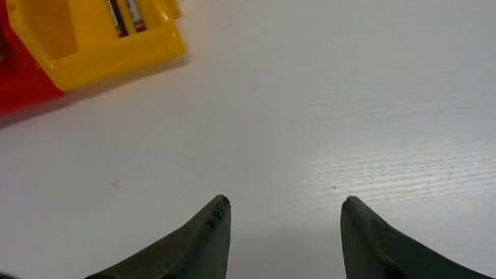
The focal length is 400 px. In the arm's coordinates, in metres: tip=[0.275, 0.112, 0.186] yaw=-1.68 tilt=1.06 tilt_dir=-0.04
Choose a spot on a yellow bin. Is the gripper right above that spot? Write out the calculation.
Yellow bin: pixel (59, 13)
Where the gripper would land: (317, 219)
Error right in the picture ≈ -0.236 m
Error up in the picture ≈ 0.191 m
Picture right, in the arm's axes = (cos(yaw), sin(yaw)) = (cos(-1.68), sin(-1.68)) = (-0.109, -0.994)
Picture up, in the arm's axes = (-sin(yaw), cos(yaw)) = (0.994, -0.109)
Move = error right × picture right + error up × picture up = -0.236 × (-0.109, -0.994) + 0.191 × (0.994, -0.109) = (0.216, 0.214) m
Goal = tip + move = (0.275, 0.112) + (0.216, 0.214) = (0.491, 0.326) m
Length of the move = √(0.216² + 0.214²) = 0.304 m
Lined up (within 0.02 m)? 0.304 ≥ 0.02, so no
